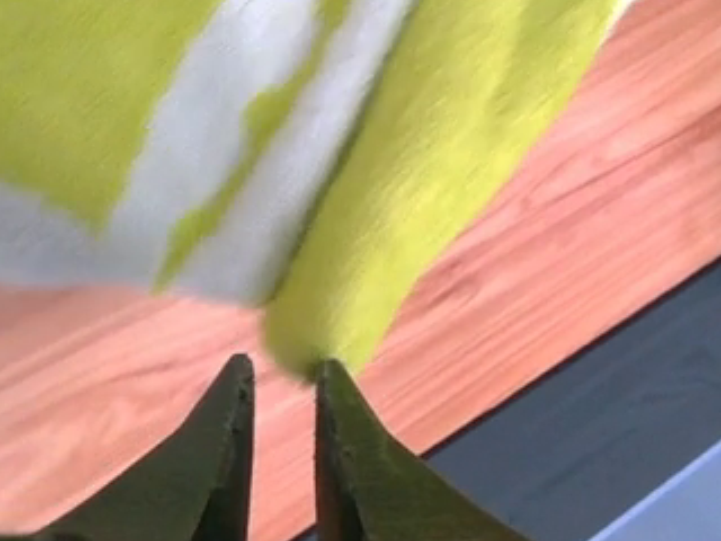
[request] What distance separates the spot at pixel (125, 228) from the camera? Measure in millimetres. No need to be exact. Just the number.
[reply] 150
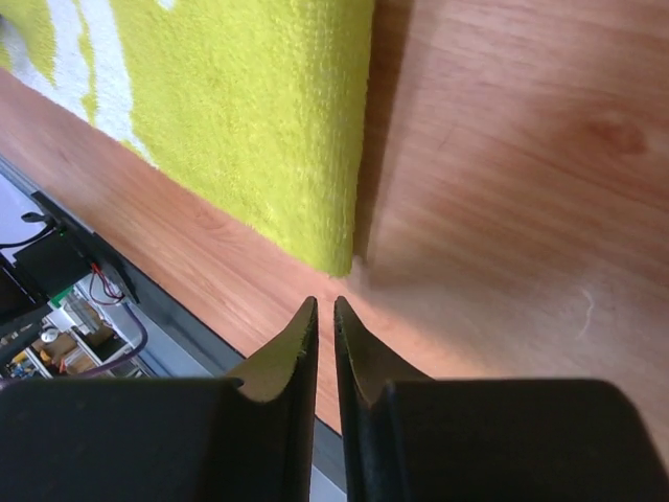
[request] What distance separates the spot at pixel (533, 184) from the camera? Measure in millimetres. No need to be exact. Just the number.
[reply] 82
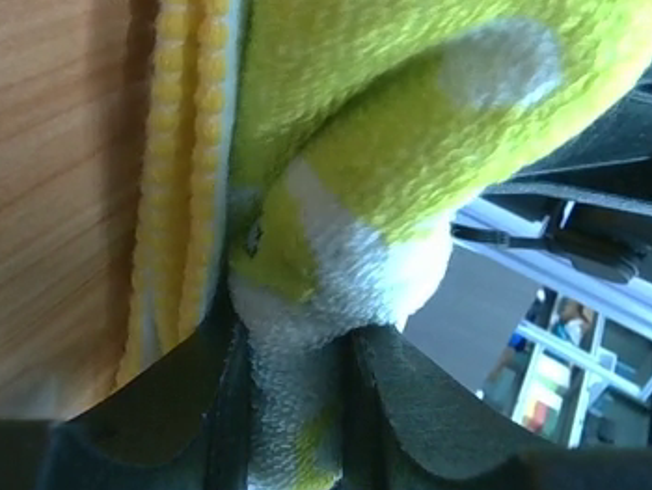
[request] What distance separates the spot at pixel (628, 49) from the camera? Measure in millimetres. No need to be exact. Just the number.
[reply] 78
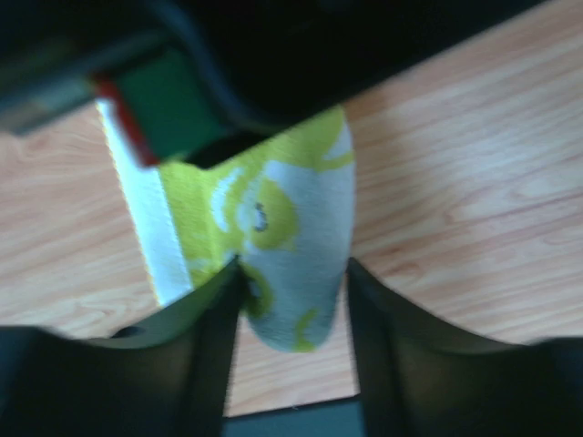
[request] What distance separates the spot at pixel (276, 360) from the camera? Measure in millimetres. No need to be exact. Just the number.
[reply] 177
